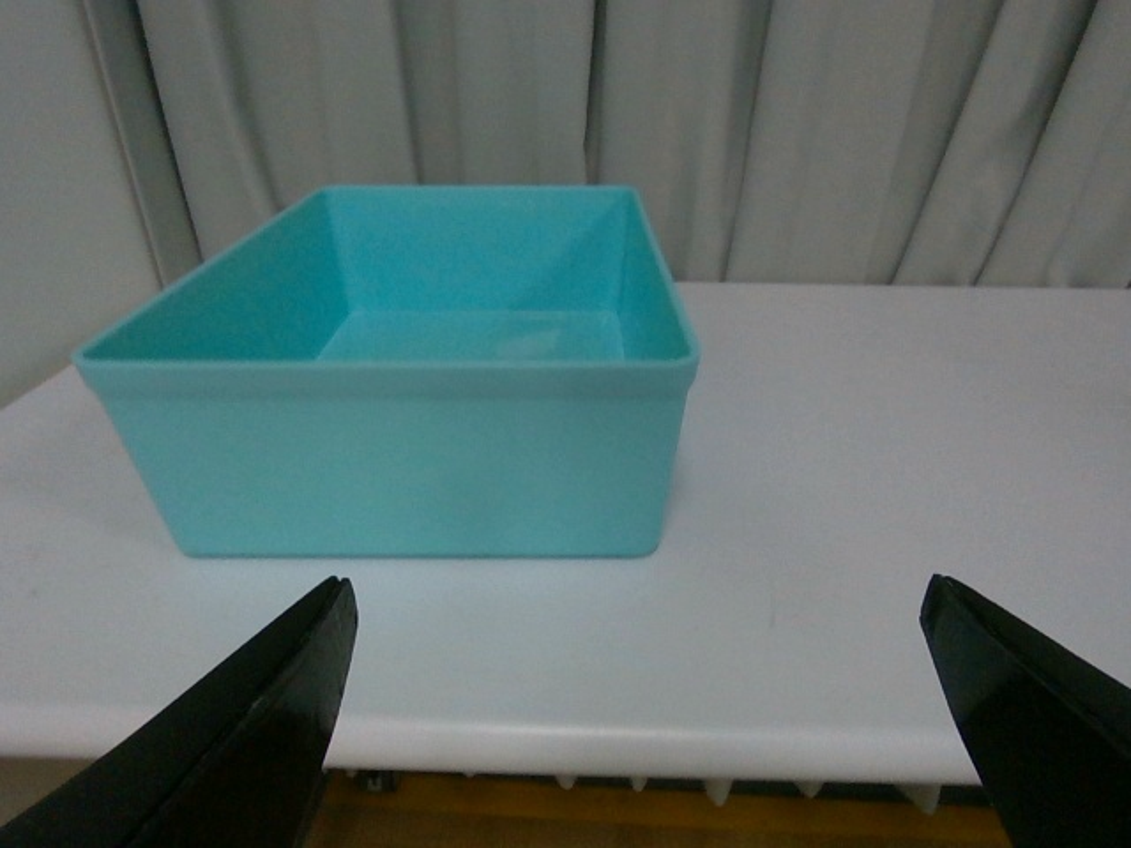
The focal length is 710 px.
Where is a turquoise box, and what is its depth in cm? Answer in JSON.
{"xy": [416, 449], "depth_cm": 29.4}
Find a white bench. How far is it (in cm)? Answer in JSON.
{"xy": [886, 493], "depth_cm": 39.1}
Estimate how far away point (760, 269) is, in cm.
63.5
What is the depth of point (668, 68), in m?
0.542
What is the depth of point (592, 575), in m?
0.329
